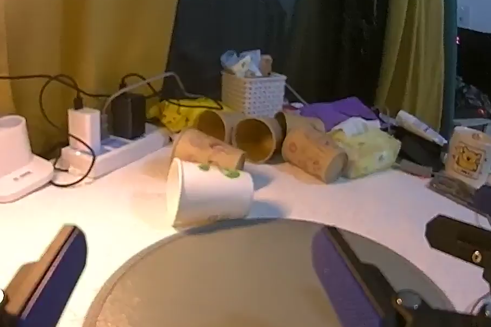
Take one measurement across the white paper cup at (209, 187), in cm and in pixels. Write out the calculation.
Real size ≈ 6.3 cm
Endpoints: (203, 225), (214, 165)
Apparent size = √((214 - 203)² + (225 - 165)²) = 61 px
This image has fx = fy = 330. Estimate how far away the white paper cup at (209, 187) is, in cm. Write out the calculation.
Distance from the camera = focal length × real size / apparent size = 330 × 6.3 / 61 = 34.1 cm
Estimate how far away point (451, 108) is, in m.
0.989
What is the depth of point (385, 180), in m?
0.463
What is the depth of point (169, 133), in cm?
57.2
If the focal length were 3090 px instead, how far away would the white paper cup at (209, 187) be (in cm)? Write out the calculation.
Distance from the camera = focal length × real size / apparent size = 3090 × 6.3 / 61 = 319.1 cm
